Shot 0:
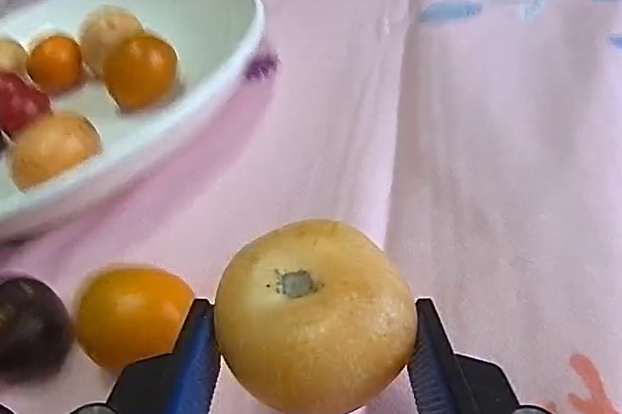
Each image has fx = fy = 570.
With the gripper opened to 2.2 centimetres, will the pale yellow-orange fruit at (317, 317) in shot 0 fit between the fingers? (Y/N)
N
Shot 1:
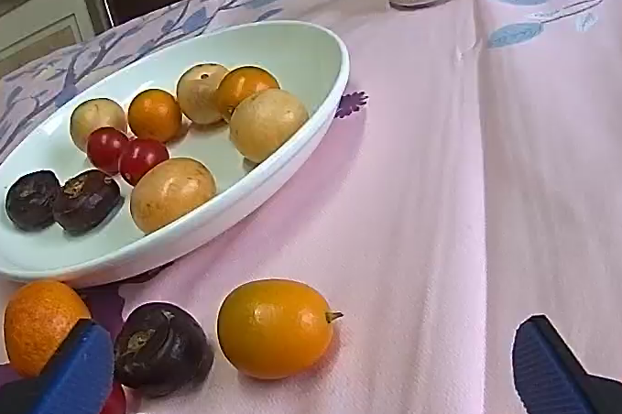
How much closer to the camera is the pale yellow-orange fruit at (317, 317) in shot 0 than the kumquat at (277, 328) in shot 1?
8.0 centimetres
